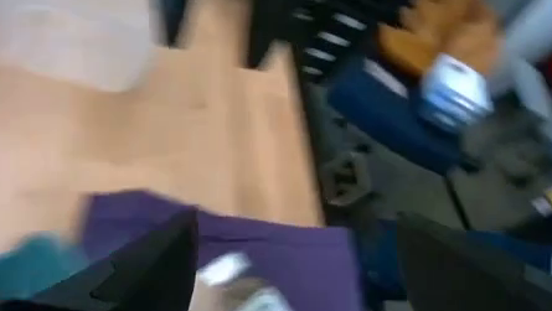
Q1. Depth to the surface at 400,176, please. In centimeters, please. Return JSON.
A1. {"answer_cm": 197.9}

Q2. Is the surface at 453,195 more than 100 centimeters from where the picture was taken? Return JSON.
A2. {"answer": true}

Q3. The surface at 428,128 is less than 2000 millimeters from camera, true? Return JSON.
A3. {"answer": true}

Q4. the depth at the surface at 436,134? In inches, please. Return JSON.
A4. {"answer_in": 49.4}

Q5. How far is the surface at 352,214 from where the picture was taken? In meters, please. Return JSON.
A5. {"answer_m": 0.379}

